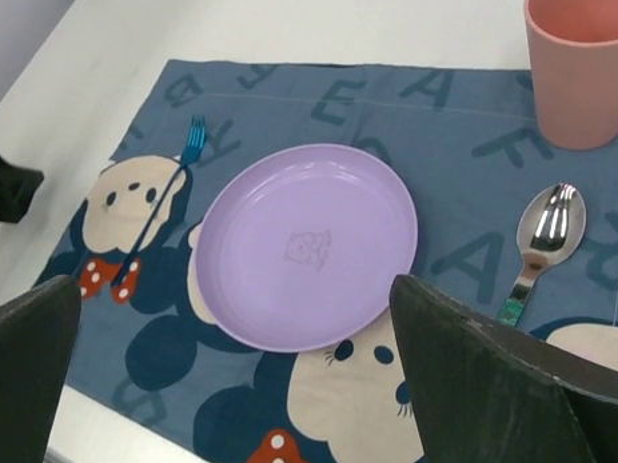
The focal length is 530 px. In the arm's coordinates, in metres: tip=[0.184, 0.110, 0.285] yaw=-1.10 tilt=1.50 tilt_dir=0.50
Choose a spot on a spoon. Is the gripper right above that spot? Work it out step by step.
Spoon: pixel (550, 230)
Going straight down, the gripper lands at: (390, 459)
Error right in the image ≈ 0.140 m
Error up in the image ≈ 0.138 m
Image right, in the arm's axes = (cos(yaw), sin(yaw)) = (cos(-1.10), sin(-1.10)) = (0.454, -0.891)
Image up, in the arm's axes = (-sin(yaw), cos(yaw)) = (0.891, 0.454)
Move = error right × image right + error up × image up = 0.140 × (0.454, -0.891) + 0.138 × (0.891, 0.454) = (0.187, -0.062) m
Goal = tip + move = (0.184, 0.110) + (0.187, -0.062) = (0.371, 0.048) m
Distance to move = √(0.187² + (-0.062)²) = 0.197 m
Lined up (within 0.02 m)? 0.197 ≥ 0.02, so no
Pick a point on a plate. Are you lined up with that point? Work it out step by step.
Plate: pixel (307, 238)
Going straight down, the gripper lands at: (390, 459)
Error right in the image ≈ -0.043 m
Error up in the image ≈ 0.186 m
Image right, in the arm's axes = (cos(yaw), sin(yaw)) = (cos(-1.10), sin(-1.10)) = (0.454, -0.891)
Image up, in the arm's axes = (-sin(yaw), cos(yaw)) = (0.891, 0.454)
Move = error right × image right + error up × image up = -0.043 × (0.454, -0.891) + 0.186 × (0.891, 0.454) = (0.146, 0.123) m
Goal = tip + move = (0.184, 0.110) + (0.146, 0.123) = (0.330, 0.233) m
Distance to move = √(0.146² + 0.123²) = 0.191 m
Lined up (within 0.02 m)? 0.191 ≥ 0.02, so no
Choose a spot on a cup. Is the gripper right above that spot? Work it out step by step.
Cup: pixel (601, 10)
Going straight down, the gripper lands at: (390, 459)
Error right in the image ≈ 0.210 m
Error up in the image ≈ 0.267 m
Image right, in the arm's axes = (cos(yaw), sin(yaw)) = (cos(-1.10), sin(-1.10)) = (0.454, -0.891)
Image up, in the arm's axes = (-sin(yaw), cos(yaw)) = (0.891, 0.454)
Move = error right × image right + error up × image up = 0.210 × (0.454, -0.891) + 0.267 × (0.891, 0.454) = (0.333, -0.066) m
Goal = tip + move = (0.184, 0.110) + (0.333, -0.066) = (0.517, 0.044) m
Distance to move = √(0.333² + (-0.066)²) = 0.339 m
Lined up (within 0.02 m)? 0.339 ≥ 0.02, so no
